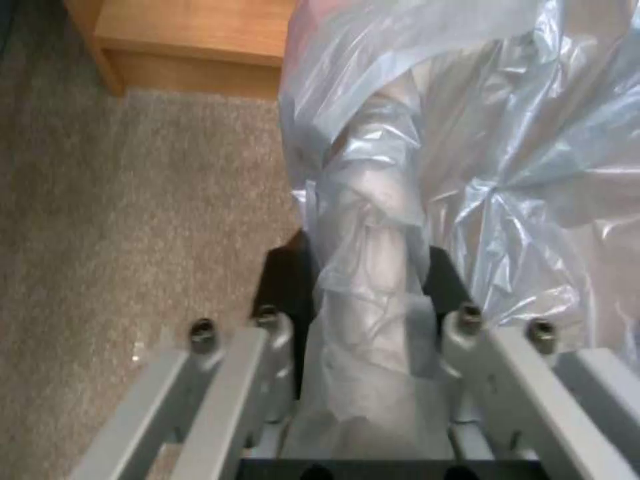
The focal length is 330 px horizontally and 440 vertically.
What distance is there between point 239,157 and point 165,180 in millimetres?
85

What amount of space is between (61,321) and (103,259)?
0.058 metres

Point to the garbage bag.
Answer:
[467,133]

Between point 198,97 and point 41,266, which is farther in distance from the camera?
point 198,97

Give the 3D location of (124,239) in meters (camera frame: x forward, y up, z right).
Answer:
(0.344, 0.000, -0.210)

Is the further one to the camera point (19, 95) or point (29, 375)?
point (19, 95)

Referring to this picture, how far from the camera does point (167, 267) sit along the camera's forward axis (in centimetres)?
34.0

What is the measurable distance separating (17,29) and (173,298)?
1.083 feet

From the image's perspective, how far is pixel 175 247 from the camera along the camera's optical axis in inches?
13.66

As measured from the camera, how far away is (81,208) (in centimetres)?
34.8

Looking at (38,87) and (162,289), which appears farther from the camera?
(38,87)

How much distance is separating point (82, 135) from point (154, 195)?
0.105 metres

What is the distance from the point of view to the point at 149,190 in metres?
0.361

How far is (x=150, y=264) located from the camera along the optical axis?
1.114 ft

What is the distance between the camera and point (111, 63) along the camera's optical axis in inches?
14.18

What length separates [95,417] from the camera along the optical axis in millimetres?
298

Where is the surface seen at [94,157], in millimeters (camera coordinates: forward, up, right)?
(365, 70, -257)

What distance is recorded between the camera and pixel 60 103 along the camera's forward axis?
37.8cm
